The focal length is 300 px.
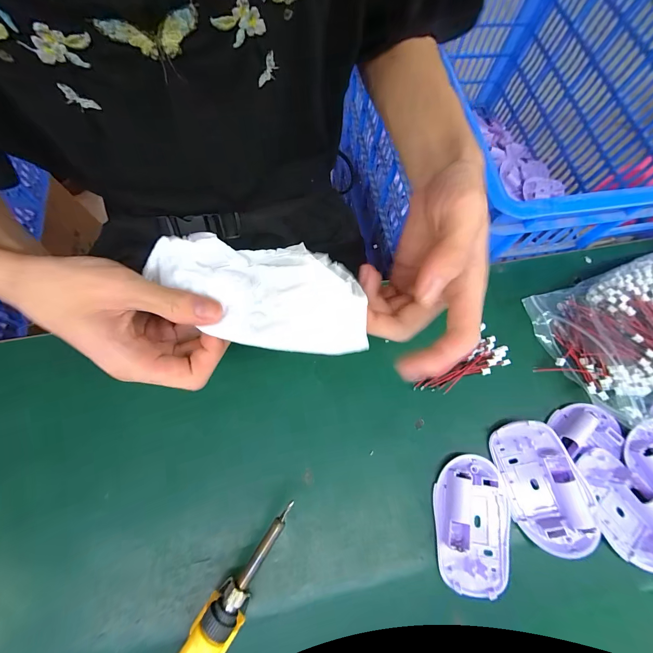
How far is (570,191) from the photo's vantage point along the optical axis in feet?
2.145

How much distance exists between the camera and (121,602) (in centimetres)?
22.0

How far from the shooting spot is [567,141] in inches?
25.48

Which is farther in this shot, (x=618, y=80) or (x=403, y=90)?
(x=618, y=80)

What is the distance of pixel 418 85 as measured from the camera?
25.9cm

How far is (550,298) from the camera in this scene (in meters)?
0.318

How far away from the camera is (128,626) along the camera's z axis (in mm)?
214

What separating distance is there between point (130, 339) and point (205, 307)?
0.046m

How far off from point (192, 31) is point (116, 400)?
28.2 cm

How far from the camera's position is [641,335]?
10.98 inches

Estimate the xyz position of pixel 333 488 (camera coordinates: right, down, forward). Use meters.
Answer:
(0.006, 0.134, 0.252)

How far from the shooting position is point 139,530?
0.237 m

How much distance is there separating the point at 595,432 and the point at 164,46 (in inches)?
17.31

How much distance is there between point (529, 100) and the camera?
2.346 ft

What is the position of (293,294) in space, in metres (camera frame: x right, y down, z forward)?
(-0.020, -0.019, 0.184)

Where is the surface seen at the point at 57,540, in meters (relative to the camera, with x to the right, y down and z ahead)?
(-0.206, 0.164, 0.233)

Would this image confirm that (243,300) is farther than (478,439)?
No

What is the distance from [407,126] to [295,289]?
7.35 inches

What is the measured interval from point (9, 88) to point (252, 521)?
345 millimetres

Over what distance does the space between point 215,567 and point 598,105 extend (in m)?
0.920

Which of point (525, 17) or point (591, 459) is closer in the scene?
point (591, 459)

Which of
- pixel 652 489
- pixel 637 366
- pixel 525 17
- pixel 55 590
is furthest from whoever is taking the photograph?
pixel 525 17

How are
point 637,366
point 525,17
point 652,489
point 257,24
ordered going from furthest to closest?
point 525,17, point 637,366, point 652,489, point 257,24
